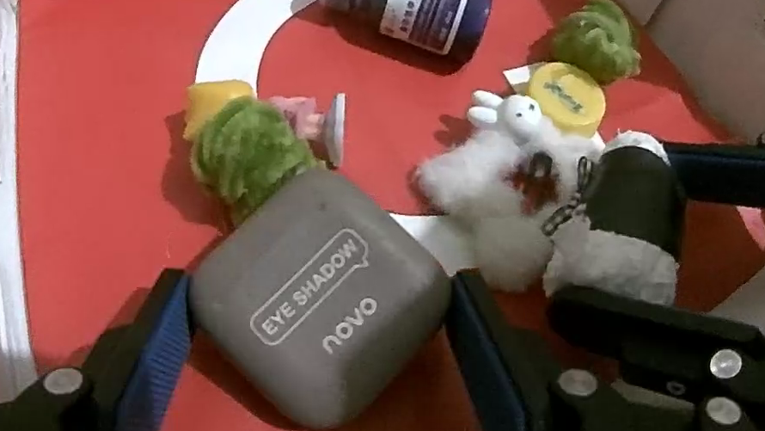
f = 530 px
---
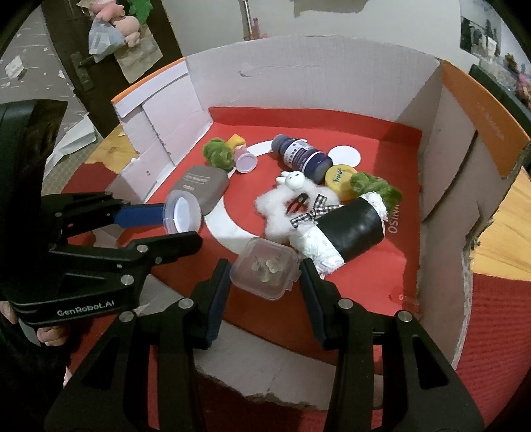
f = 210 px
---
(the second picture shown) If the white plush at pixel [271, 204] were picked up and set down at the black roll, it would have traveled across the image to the right.
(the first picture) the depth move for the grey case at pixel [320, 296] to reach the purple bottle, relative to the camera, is farther
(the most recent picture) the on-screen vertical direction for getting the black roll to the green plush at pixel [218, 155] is up
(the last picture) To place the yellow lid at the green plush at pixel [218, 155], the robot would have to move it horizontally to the left in the image.
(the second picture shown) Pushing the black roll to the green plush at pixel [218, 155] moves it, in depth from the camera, farther
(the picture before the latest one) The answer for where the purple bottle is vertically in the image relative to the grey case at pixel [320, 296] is up.
